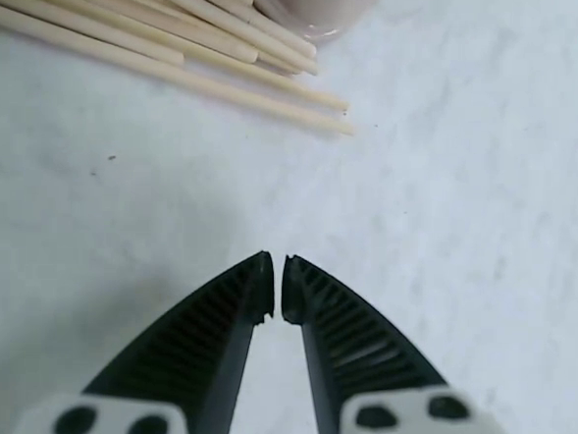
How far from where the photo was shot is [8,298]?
0.434ft

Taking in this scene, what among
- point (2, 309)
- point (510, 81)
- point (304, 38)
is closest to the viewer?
point (2, 309)

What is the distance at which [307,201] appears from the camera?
170 mm

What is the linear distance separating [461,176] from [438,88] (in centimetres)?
4.2

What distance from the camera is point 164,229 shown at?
15.0 centimetres

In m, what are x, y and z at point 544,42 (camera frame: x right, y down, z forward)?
(0.137, -0.093, 0.233)

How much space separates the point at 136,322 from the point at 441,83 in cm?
16.2

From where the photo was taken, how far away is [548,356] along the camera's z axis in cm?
19.1

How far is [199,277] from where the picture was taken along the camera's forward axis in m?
0.151

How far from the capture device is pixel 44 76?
0.148 m

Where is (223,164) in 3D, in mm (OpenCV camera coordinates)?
(-24, -19, 161)

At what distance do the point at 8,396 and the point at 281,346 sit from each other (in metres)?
0.082

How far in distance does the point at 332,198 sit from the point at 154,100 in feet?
0.243

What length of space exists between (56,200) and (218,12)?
0.087 m

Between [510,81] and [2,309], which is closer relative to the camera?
[2,309]

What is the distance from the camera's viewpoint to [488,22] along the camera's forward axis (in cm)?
22.0

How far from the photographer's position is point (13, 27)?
0.479 feet

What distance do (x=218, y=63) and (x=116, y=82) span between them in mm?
36

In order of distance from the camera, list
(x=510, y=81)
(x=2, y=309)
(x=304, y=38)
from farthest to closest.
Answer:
1. (x=510, y=81)
2. (x=304, y=38)
3. (x=2, y=309)

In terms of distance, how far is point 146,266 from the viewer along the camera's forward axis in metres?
0.146

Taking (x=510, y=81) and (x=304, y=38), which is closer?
(x=304, y=38)

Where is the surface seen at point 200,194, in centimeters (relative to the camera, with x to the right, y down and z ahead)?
(-3.1, -0.8, 15.6)

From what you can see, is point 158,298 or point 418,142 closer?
point 158,298
